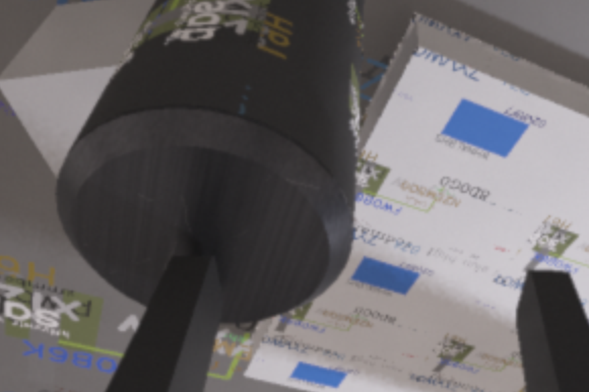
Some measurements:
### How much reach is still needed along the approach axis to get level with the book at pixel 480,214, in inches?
4.5 inches

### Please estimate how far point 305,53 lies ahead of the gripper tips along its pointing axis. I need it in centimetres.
3.3 centimetres

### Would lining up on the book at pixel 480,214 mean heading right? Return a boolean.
true

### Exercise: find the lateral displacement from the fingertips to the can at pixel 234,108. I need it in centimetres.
left 2.1 centimetres

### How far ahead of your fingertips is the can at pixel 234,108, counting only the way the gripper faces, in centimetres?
0.7 centimetres

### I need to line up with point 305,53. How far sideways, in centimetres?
left 1.3 centimetres

